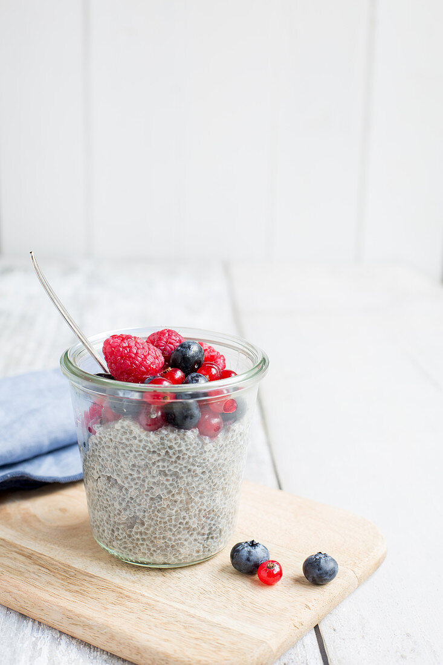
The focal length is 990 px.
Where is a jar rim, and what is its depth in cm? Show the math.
Position in the image: (182, 387)
Edges: (60, 364), (267, 361)
Size in pixels = √((267 − 60)² + (364 − 361)²) = 207 px
Actual size ≈ 9.0 cm
Distance from the camera = focal length × actual size ÷ size in pixels = 990 × 9.0 ÷ 207 = 43.0 cm
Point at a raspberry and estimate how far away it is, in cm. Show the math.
Position in the image: (132, 358)
Edges: (103, 347), (161, 368)
Size in pixels = √((161 − 103)² + (368 − 347)²) = 62 px
Actual size ≈ 2.6 cm
Distance from the camera = focal length × actual size ÷ size in pixels = 990 × 2.6 ÷ 62 = 41.5 cm
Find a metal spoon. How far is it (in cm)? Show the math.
Position in the image: (66, 314)
Edges: (29, 253), (106, 372)
Size in pixels = √((106 − 29)² + (372 − 253)²) = 142 px
Actual size ≈ 6.2 cm
Distance from the camera = focal length × actual size ÷ size in pixels = 990 × 6.2 ÷ 142 = 43.2 cm
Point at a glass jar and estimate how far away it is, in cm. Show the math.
Position in the image: (164, 453)
Edges: (152, 566), (178, 329)
Size in pixels = √((178 − 152)² + (566 − 329)²) = 238 px
Actual size ≈ 10.1 cm
Distance from the camera = focal length × actual size ÷ size in pixels = 990 × 10.1 ÷ 238 = 42.0 cm
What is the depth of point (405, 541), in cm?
45.2
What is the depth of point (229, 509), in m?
0.437
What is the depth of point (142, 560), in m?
0.424
